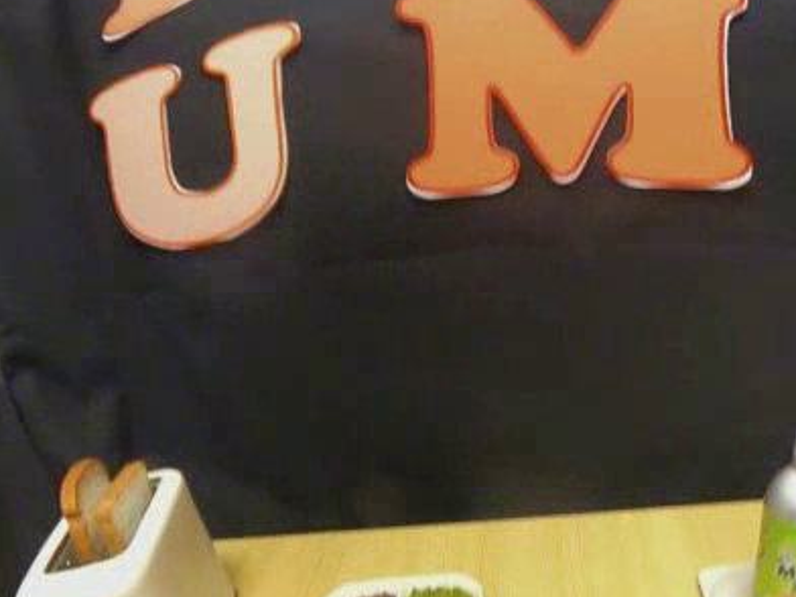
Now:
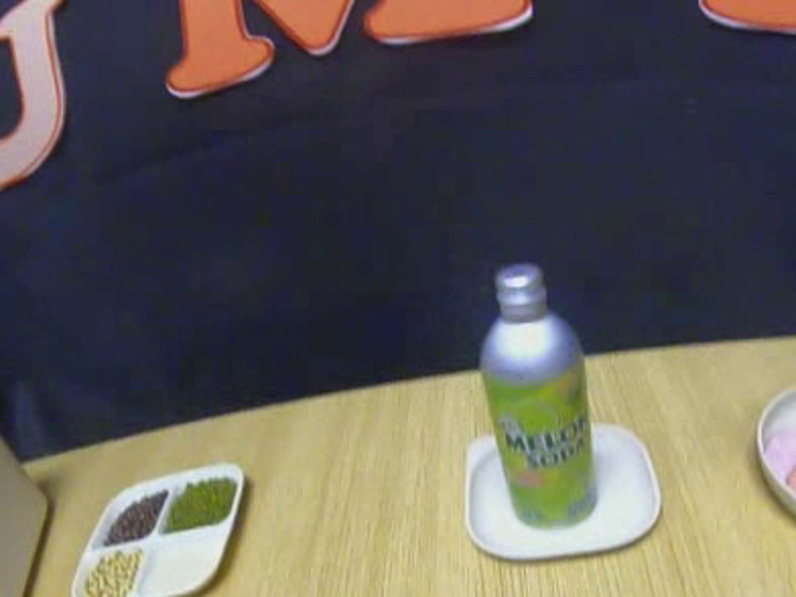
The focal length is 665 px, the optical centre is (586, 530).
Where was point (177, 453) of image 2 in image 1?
[381, 556]
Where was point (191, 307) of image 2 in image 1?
[388, 414]
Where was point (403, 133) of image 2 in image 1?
[628, 280]
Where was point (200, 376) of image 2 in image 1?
[381, 482]
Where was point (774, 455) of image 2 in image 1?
out of view
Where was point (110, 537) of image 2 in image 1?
out of view
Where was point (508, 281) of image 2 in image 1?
out of view
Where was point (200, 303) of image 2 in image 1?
[398, 412]
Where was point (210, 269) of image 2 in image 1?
[417, 380]
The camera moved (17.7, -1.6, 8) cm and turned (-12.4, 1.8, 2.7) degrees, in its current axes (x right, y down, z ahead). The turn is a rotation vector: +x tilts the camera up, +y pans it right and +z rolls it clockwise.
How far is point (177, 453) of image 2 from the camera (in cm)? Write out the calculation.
Same point in image 1: (381, 556)
Lens distortion: too large to triangulate
Estimated depth ~ 59.8 cm
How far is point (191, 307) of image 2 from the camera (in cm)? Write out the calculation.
Same point in image 1: (388, 414)
Lens distortion: too large to triangulate
Estimated depth ~ 61.7 cm
